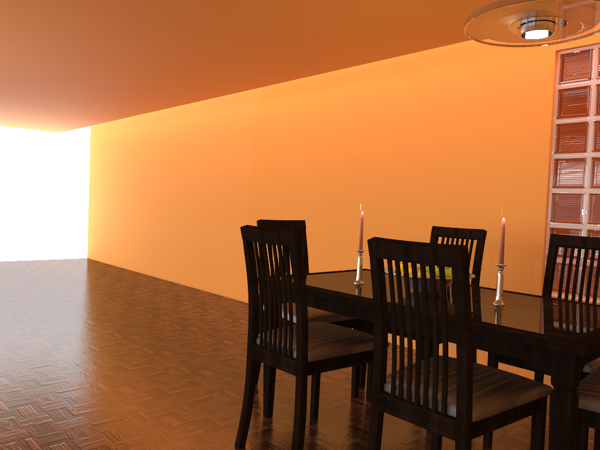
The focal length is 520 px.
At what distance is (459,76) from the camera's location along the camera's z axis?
9.99 feet

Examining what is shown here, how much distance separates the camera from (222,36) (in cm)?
263

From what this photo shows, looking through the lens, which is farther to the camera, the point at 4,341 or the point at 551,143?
the point at 4,341

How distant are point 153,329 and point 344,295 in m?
2.11

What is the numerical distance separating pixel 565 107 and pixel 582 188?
0.42 metres

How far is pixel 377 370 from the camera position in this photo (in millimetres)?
1427

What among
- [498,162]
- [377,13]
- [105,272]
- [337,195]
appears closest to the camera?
[377,13]

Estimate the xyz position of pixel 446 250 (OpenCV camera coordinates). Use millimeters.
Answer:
(340, 59, 1204)

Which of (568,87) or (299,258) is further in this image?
(568,87)

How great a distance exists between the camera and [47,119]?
578 cm

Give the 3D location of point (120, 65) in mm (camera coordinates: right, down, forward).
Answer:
(-1142, -1011, 3304)

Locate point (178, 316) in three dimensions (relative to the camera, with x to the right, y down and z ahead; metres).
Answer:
(-0.92, 0.69, 3.91)

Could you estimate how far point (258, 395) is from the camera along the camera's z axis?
2382 mm

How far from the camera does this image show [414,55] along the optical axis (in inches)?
129

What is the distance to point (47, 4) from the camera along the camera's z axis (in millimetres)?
2294

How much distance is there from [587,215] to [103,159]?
6.04 metres

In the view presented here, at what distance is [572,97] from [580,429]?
1.64m

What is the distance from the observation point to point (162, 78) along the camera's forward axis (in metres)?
3.61

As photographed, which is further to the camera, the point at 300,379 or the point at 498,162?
the point at 498,162

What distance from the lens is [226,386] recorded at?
248cm

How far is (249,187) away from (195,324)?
1384 mm

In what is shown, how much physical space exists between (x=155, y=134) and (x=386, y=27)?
4.00 meters

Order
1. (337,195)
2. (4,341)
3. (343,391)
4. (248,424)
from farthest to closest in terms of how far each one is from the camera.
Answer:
(337,195)
(4,341)
(343,391)
(248,424)
